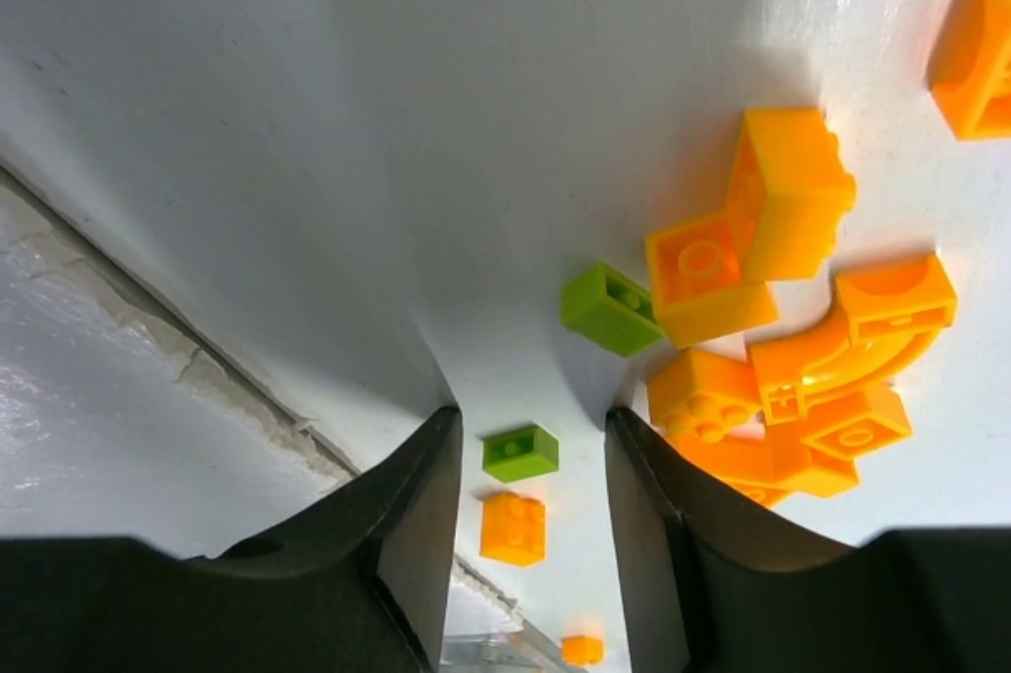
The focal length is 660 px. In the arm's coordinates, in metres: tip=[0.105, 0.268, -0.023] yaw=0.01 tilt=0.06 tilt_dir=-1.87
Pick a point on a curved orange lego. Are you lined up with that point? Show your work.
Curved orange lego: at (892, 308)
Spot straight below the gripper: (531, 415)
Error right in the picture ~ 0.058 m
Error up in the picture ~ 0.052 m
Picture right, in the arm's axes = (cos(yaw), sin(yaw)) = (cos(0.01), sin(0.01)) = (1.000, 0.010)
Picture up, in the arm's axes = (-sin(yaw), cos(yaw)) = (-0.010, 1.000)
Move = error right * picture right + error up * picture up = 0.058 * (1.000, 0.010) + 0.052 * (-0.010, 1.000) = (0.057, 0.053) m
Target = tip + move = (0.105, 0.268) + (0.057, 0.053) = (0.162, 0.321) m
Length of the move = sqrt(0.057**2 + 0.053**2) = 0.078 m
Lined up (within 0.02 m)? 0.078 >= 0.02, so no
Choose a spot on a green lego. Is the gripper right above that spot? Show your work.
Green lego: at (604, 304)
Spot straight below the gripper: (531, 415)
Error right in the picture ~ 0.012 m
Error up in the picture ~ 0.050 m
Picture right, in the arm's axes = (cos(yaw), sin(yaw)) = (cos(0.01), sin(0.01)) = (1.000, 0.010)
Picture up, in the arm's axes = (-sin(yaw), cos(yaw)) = (-0.010, 1.000)
Move = error right * picture right + error up * picture up = 0.012 * (1.000, 0.010) + 0.050 * (-0.010, 1.000) = (0.011, 0.050) m
Target = tip + move = (0.105, 0.268) + (0.011, 0.050) = (0.116, 0.318) m
Length of the move = sqrt(0.011**2 + 0.050**2) = 0.051 m
Lined up (within 0.02 m)? 0.051 >= 0.02, so no
